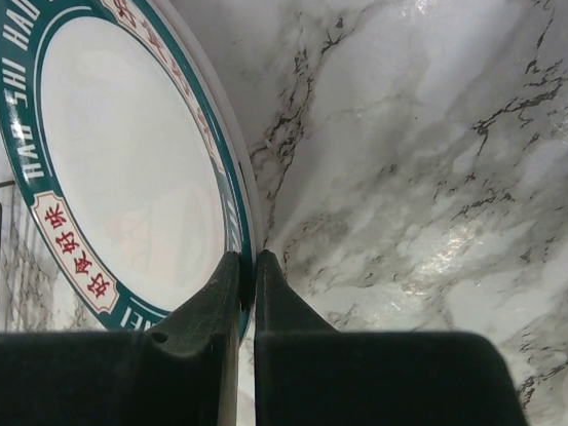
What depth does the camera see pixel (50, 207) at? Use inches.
9.7 in

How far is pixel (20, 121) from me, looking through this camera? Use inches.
8.8 in

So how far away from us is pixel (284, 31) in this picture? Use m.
0.164 m

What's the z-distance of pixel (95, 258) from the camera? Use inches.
9.8 in

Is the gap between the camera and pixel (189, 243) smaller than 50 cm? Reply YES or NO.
YES

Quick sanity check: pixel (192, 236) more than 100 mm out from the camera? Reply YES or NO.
YES

